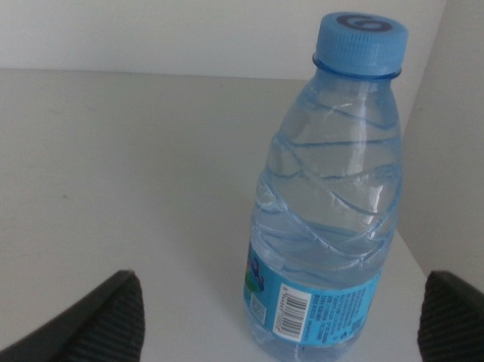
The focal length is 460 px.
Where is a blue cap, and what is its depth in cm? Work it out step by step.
Pixel: (363, 38)
Edge pixels: (318, 37), (403, 52)
Size in the image = sqrt((403 - 318)**2 + (52 - 37)**2) = 86 px
True size ~ 2.9 cm
Depth = focal length * true size / size in the image = 460 * 2.9 / 86 = 15.5 cm
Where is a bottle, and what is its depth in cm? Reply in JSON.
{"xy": [324, 220], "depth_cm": 18.0}
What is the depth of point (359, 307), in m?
0.208
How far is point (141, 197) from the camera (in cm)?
34.2
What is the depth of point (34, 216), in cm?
31.3
